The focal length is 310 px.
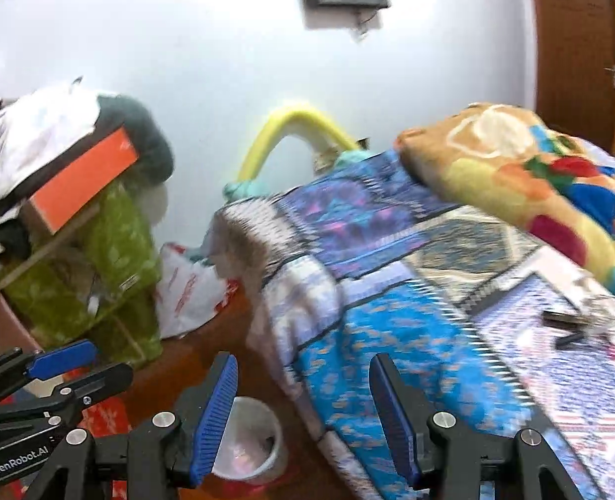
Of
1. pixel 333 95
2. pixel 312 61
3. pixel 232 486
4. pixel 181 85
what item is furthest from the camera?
pixel 333 95

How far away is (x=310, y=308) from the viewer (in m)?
0.41

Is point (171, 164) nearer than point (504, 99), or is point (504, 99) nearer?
point (171, 164)

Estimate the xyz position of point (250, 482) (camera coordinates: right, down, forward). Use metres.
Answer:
(-0.113, 0.460, 0.478)

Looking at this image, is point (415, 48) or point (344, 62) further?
point (415, 48)

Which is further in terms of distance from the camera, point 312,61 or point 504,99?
point 504,99

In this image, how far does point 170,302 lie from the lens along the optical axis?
948 mm

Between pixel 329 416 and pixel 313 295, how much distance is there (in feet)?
0.54

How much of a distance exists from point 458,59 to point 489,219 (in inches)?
63.16

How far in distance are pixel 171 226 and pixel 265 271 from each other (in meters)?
0.85

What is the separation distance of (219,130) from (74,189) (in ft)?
2.27

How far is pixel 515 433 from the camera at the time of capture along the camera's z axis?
215 millimetres

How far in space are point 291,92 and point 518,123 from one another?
854 mm

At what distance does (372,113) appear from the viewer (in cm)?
138.5

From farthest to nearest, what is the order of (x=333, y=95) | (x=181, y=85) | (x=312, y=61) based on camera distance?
(x=333, y=95), (x=312, y=61), (x=181, y=85)

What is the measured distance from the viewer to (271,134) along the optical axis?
1147mm

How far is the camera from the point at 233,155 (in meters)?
1.15

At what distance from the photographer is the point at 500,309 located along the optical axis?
0.34 m

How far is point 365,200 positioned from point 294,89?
0.81 metres

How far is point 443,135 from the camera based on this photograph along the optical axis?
71.2 centimetres

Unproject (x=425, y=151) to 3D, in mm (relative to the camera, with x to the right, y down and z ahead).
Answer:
(293, -251, 700)

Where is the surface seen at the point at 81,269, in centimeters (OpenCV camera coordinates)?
(-55.4, 3.1, 60.7)

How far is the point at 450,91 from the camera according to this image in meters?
1.57
